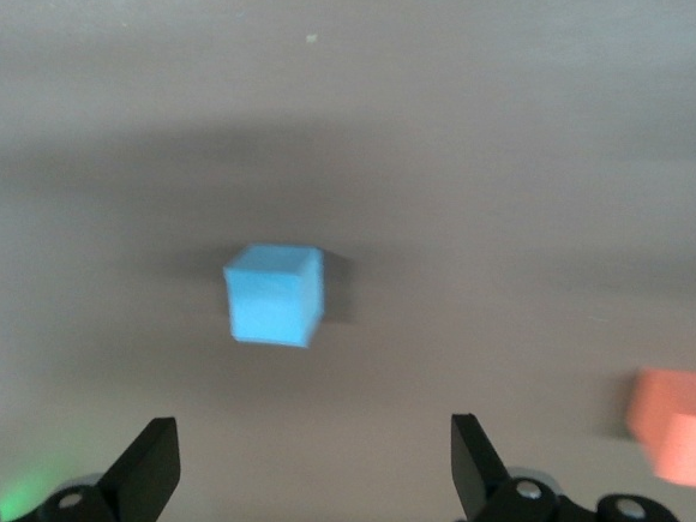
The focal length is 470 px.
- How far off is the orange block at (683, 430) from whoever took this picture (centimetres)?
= 33.2
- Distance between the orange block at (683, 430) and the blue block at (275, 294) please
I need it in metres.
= 0.308
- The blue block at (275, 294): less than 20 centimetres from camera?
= No.
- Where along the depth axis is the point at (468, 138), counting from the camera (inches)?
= 13.1
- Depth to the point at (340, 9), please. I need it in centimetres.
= 31.6
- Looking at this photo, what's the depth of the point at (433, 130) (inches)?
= 13.2
